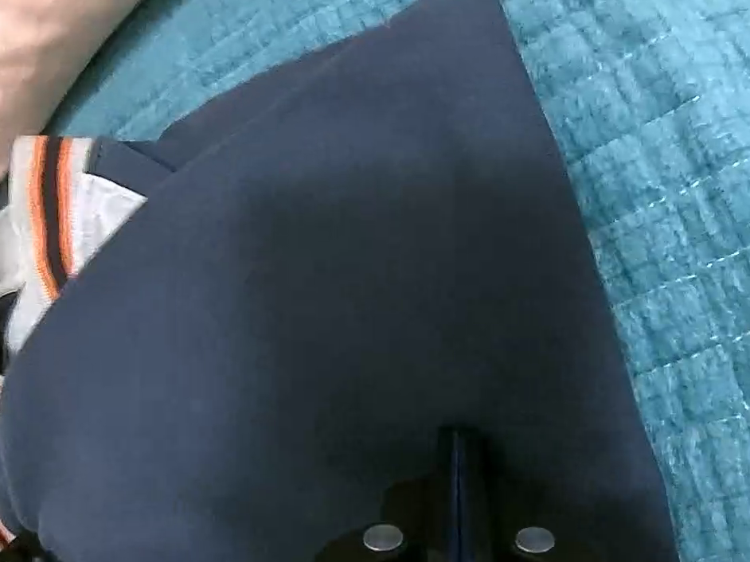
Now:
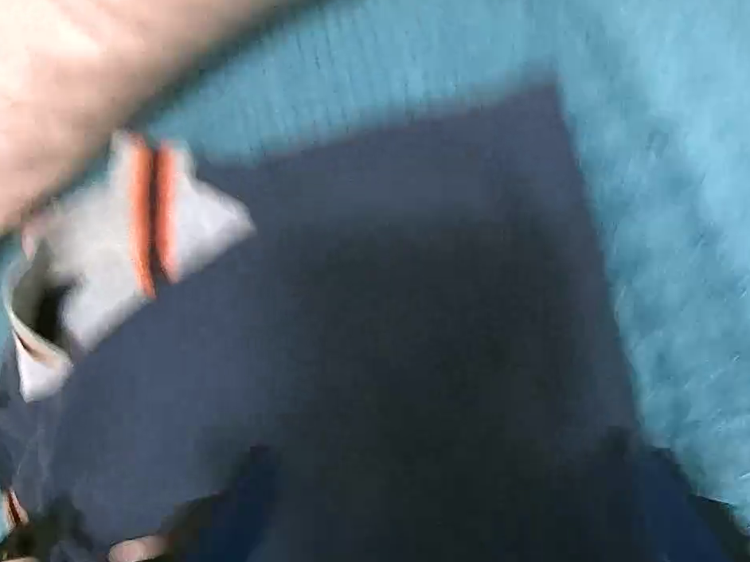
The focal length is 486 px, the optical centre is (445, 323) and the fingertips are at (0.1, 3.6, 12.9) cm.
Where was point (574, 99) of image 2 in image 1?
[518, 7]
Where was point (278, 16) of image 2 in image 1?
out of view
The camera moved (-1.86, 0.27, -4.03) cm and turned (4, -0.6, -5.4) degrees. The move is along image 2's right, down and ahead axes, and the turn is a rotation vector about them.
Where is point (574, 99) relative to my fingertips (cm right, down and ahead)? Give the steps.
Match in image 1: (518, 7)
Lens distortion: too large to triangulate
Estimated depth ≈ 16.9 cm
Right of the camera ≈ 5.0 cm
Down from the camera ≈ -8.7 cm
From the fingertips = (right, down, depth) - fingertips = (5.0, -8.7, 16.9) - (0.1, 3.6, 12.9) = (4.9, -12.3, 4.0) cm
Between the fingers? no
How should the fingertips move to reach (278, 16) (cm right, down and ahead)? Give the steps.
Match in image 1: out of view, so can't triangulate
Estimated depth ≈ 21.0 cm
Right of the camera ≈ -8.9 cm
Down from the camera ≈ -16.4 cm
From the fingertips = (right, down, depth) - fingertips = (-8.9, -16.4, 21.0) - (0.1, 3.6, 12.9) = (-9.0, -20.0, 8.1) cm
Between the fingers? no
